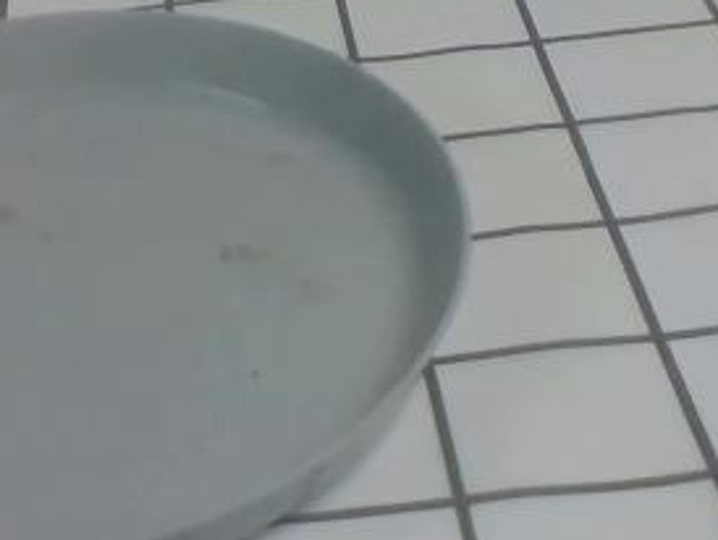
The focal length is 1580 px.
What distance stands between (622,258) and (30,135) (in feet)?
0.498

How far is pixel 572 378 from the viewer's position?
1.094 ft

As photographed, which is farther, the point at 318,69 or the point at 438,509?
the point at 318,69

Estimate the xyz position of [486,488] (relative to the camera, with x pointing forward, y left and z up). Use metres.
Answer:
(0.311, -0.025, -0.043)

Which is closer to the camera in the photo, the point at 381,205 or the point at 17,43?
the point at 381,205

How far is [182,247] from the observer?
0.366 metres

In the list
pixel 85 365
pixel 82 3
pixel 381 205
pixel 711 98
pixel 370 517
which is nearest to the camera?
pixel 370 517

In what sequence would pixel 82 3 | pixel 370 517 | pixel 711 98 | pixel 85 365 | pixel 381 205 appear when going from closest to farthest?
pixel 370 517 < pixel 85 365 < pixel 381 205 < pixel 711 98 < pixel 82 3

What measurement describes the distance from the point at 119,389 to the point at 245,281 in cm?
4.2

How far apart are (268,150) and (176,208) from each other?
0.030m

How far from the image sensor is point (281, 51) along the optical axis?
1.318 ft

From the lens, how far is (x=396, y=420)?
325 mm

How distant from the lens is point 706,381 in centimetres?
33.2

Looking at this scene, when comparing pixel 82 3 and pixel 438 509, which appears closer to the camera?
pixel 438 509

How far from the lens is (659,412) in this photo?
32.5 centimetres

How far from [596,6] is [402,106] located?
9.0cm

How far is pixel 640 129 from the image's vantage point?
1.310 feet

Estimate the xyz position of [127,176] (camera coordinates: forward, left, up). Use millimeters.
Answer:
(388, 57, 23)

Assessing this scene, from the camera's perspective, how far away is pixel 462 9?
44.6 centimetres

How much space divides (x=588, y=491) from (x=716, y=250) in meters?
0.080

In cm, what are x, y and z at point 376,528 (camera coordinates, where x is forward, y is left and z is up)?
(30.4, -0.3, -5.0)

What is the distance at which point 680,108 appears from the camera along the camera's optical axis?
0.405 m

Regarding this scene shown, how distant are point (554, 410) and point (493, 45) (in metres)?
0.137
